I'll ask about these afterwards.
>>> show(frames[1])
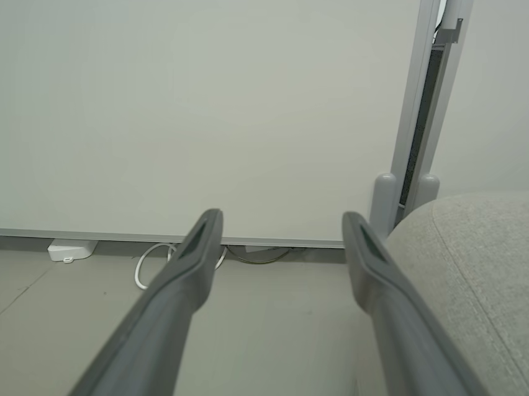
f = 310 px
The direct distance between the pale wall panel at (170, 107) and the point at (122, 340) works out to 54.3 cm.
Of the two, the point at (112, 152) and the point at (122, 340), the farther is the point at (112, 152).
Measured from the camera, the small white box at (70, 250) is 74.0 cm away.
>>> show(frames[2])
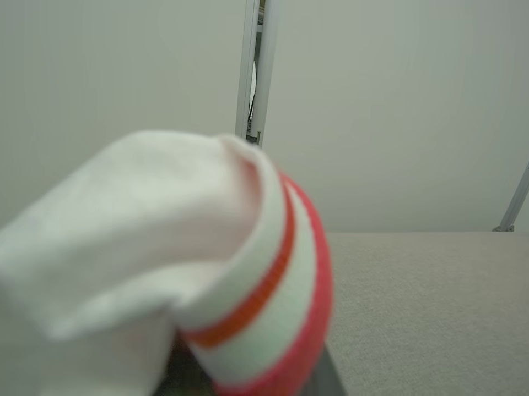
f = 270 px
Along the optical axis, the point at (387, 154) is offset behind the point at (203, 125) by 17.3 cm.
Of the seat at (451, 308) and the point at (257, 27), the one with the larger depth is the point at (257, 27).
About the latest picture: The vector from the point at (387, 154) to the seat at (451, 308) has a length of 57.5 cm.
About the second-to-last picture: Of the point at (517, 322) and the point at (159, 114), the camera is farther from the point at (159, 114).
